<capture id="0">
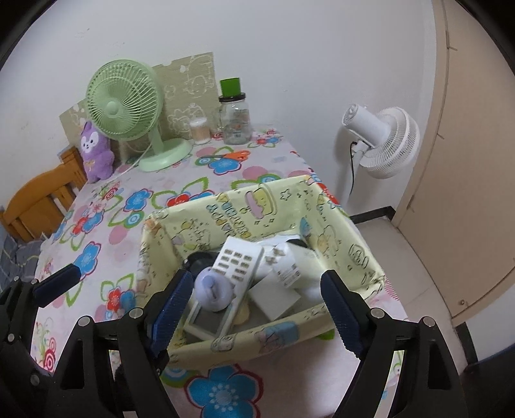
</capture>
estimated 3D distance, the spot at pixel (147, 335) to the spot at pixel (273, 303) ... 14.4 centimeters
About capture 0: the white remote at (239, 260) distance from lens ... 21.0 centimeters
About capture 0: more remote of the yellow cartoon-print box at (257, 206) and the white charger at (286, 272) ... the yellow cartoon-print box
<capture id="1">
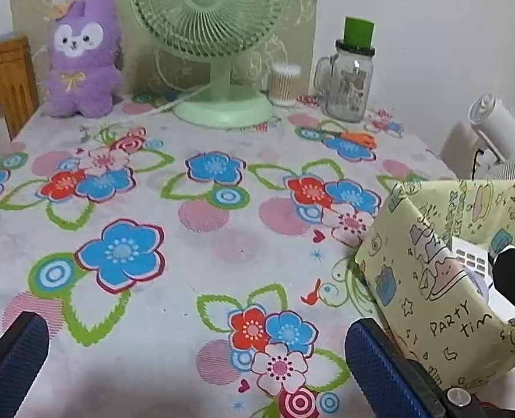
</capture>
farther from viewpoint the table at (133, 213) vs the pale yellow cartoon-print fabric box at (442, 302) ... the table
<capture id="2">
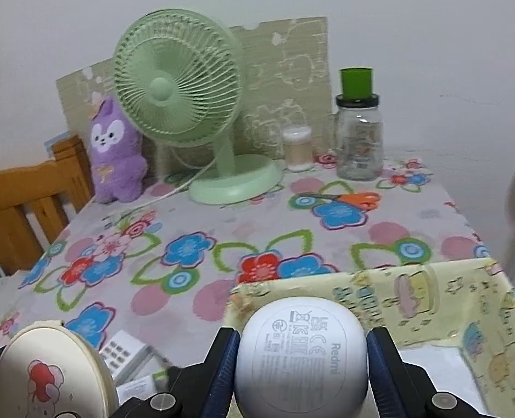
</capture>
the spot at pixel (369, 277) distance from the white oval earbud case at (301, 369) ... 13.9 centimeters
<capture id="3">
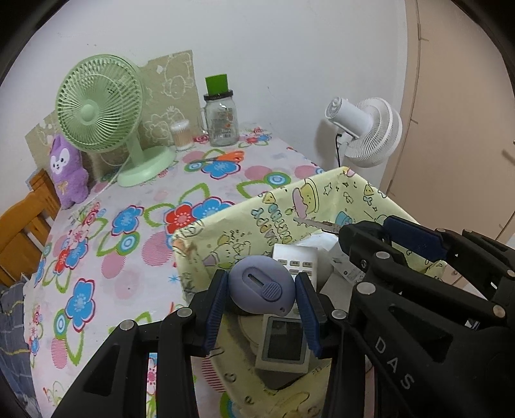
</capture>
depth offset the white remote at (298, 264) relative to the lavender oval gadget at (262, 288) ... 6.6 centimeters
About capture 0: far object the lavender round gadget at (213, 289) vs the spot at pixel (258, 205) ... the spot at pixel (258, 205)
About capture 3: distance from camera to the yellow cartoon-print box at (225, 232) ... 16.9 centimeters
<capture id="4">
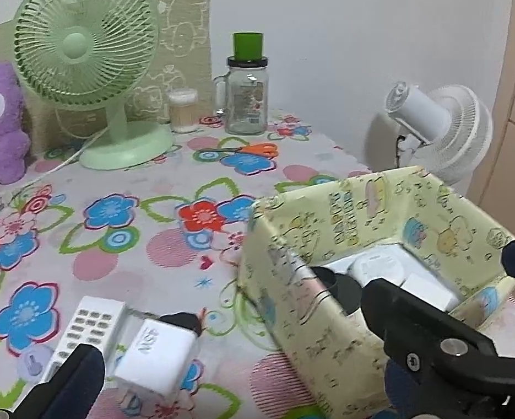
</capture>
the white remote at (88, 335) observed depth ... 23.4 centimeters
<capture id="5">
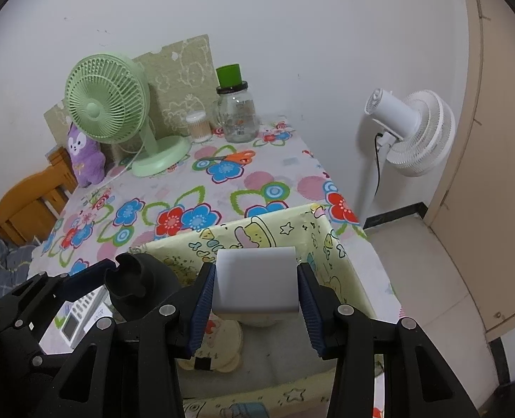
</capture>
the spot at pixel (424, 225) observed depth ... 106.1 centimeters
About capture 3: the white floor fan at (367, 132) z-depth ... 56.1 centimeters
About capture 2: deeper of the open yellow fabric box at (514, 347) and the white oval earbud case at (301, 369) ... the open yellow fabric box
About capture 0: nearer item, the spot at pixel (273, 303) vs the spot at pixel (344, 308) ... the spot at pixel (344, 308)
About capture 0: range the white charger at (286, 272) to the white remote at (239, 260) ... 5.2 centimeters
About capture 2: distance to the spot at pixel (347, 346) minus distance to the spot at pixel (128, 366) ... -18.4 centimeters
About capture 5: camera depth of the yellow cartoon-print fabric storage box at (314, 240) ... 19.8 centimeters
